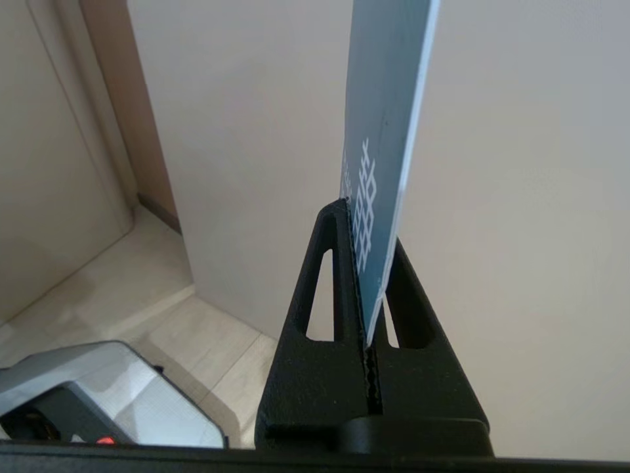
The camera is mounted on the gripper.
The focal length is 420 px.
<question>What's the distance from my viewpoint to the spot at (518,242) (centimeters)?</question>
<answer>Maybe 40.7cm.</answer>
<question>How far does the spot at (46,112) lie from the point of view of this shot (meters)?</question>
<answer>Approximately 0.777m.</answer>
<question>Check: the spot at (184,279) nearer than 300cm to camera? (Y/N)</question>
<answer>Y</answer>
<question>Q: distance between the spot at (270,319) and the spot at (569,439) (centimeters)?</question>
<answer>Somewhere around 54.6cm.</answer>
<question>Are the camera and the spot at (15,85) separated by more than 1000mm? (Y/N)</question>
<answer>N</answer>
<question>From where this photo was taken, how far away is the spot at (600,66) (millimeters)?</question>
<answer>Maybe 278mm.</answer>
